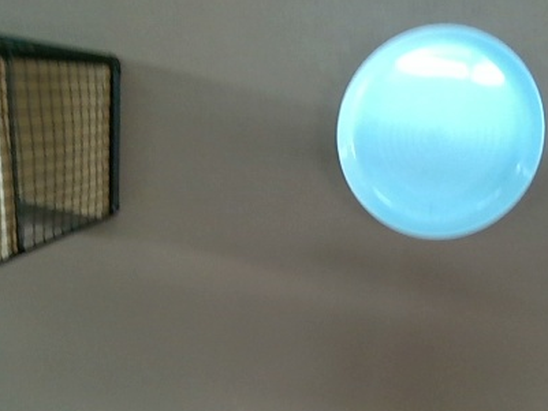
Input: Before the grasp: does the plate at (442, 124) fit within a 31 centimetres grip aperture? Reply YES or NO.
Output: YES
